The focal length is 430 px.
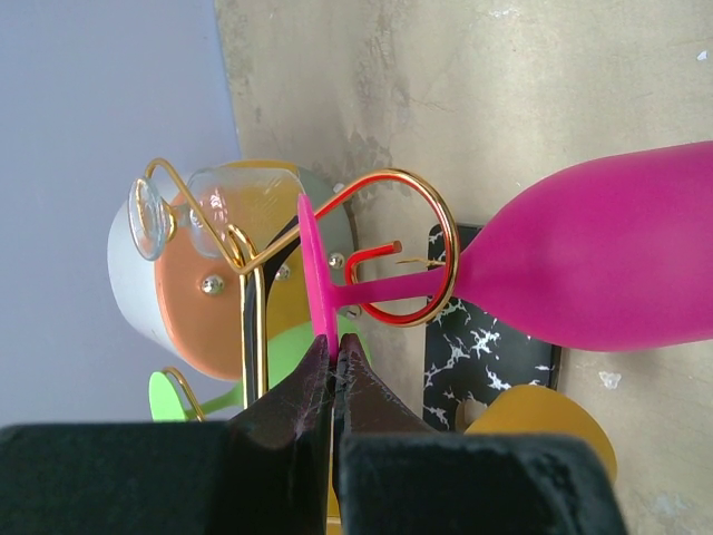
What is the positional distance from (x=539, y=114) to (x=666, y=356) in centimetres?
22.4

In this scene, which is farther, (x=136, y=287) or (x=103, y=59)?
(x=103, y=59)

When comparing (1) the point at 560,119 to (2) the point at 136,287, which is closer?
(1) the point at 560,119

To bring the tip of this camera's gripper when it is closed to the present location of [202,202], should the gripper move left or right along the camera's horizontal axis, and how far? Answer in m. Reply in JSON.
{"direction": "left", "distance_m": 0.101}

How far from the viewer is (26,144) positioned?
1.791 ft

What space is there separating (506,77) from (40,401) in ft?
2.129

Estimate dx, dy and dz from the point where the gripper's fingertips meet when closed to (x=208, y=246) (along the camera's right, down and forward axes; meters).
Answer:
(-0.104, -0.043, 0.167)

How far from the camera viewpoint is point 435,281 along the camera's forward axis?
156 millimetres

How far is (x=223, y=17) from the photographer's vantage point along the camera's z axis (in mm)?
686

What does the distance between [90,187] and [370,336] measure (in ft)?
1.427

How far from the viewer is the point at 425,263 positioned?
0.491m

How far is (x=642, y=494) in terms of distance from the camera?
371mm

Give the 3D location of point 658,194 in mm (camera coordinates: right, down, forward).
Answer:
(96, -25, 139)

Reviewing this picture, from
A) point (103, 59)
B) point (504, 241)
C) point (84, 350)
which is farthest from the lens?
point (103, 59)

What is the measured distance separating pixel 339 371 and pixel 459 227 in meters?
0.349

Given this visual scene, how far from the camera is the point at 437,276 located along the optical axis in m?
0.156

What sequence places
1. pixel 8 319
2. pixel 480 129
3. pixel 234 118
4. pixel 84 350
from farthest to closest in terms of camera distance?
pixel 234 118, pixel 84 350, pixel 8 319, pixel 480 129

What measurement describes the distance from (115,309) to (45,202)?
163 mm

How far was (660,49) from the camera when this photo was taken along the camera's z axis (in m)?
0.309

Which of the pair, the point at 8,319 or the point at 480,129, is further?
the point at 8,319

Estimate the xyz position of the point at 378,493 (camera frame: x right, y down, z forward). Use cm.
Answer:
(0.1, 1.6, 3.0)

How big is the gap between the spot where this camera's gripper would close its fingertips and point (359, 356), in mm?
29

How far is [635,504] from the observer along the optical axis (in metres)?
0.376

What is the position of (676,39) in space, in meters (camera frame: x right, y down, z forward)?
(0.221, -0.163, 0.301)

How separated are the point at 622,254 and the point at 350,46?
0.467m

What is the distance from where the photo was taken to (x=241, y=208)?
1.005ft

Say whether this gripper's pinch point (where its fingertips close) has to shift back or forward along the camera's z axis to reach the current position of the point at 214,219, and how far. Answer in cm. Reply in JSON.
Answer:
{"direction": "forward", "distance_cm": 14.7}
